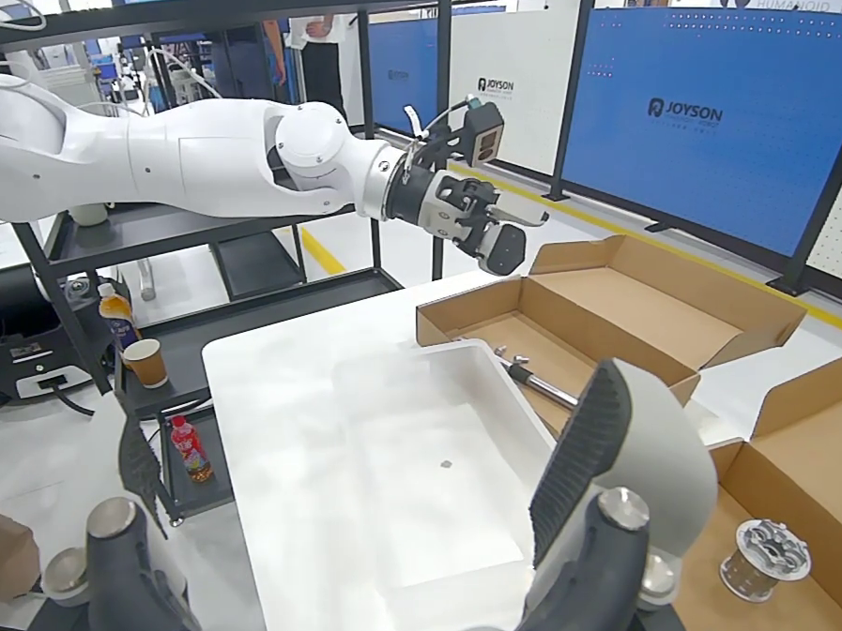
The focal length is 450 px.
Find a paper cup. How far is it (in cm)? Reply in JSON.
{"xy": [145, 356], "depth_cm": 107.5}
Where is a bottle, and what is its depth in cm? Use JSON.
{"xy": [186, 439], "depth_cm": 117.3}
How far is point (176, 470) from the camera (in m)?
1.253
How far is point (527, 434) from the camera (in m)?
0.490
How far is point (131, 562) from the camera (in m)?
0.071
